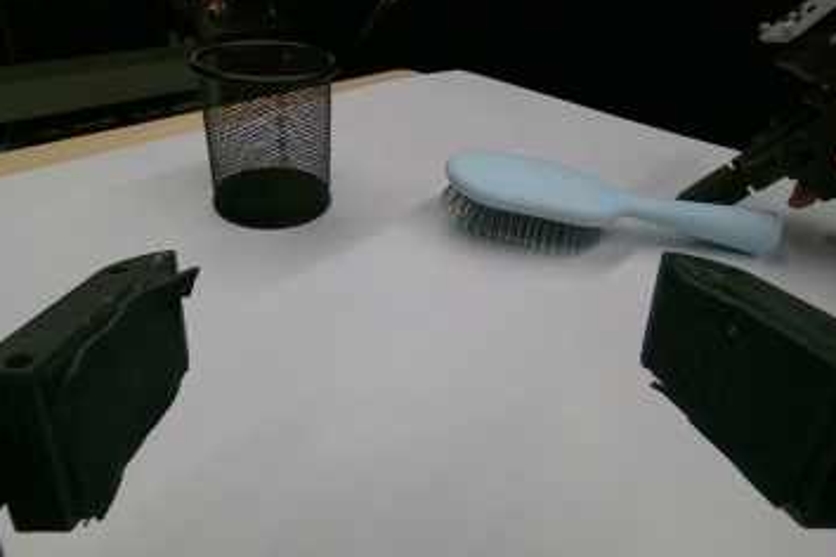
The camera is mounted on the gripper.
1. The cup at x=265, y=79 is the target. Which way does the brush at x=527, y=201 have to move in the image to reach it, right or left?
left
2. For grasp planning: is the width of the cup at x=265, y=79 less than 5 cm? Answer yes or no.
No
3. To get to the cup at x=265, y=79, does the brush at x=527, y=201 need to travel up or down in the frame?
up
